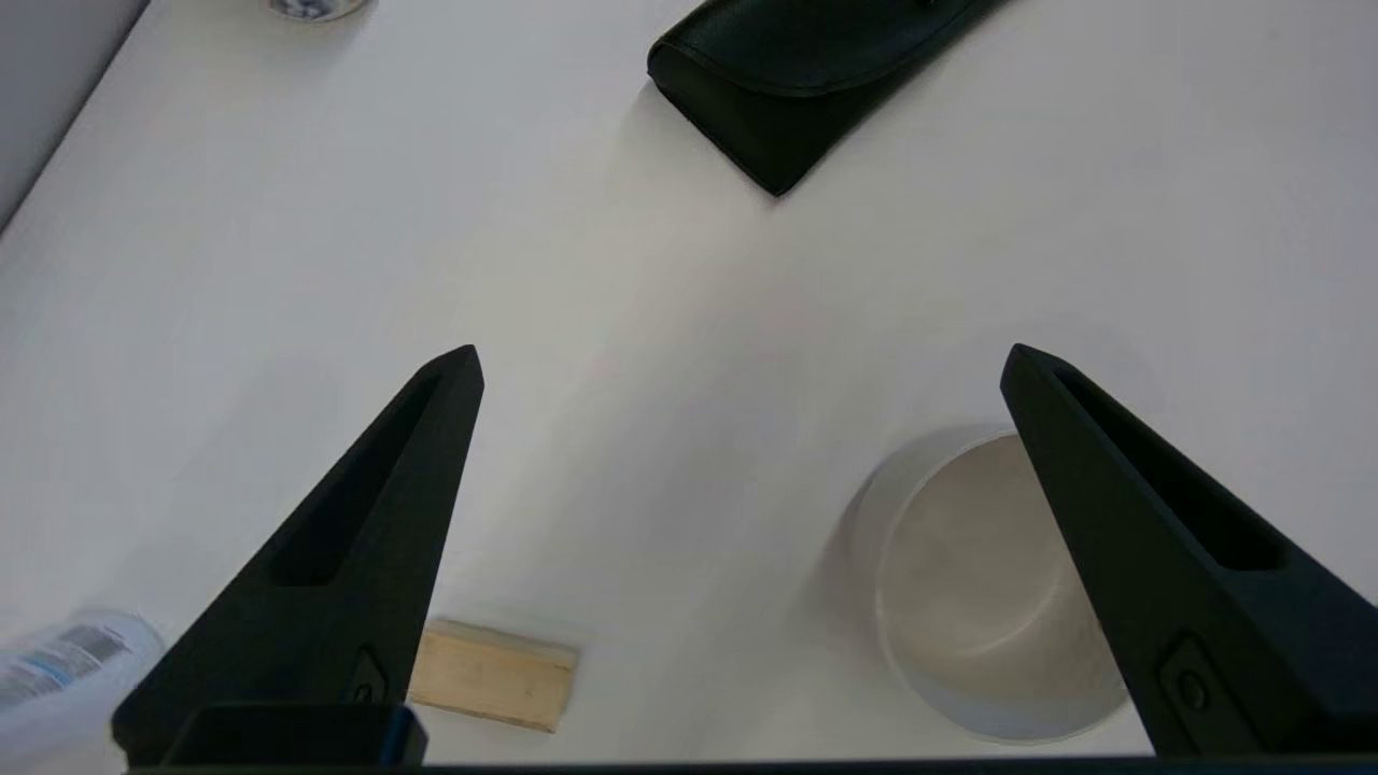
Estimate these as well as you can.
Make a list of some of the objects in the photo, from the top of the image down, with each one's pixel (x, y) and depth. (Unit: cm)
1. black leather case: [773, 84]; 24.2 cm
2. white cup: [982, 607]; 29.1 cm
3. wooden block: [479, 672]; 26.9 cm
4. white plastic bottle: [61, 684]; 23.3 cm

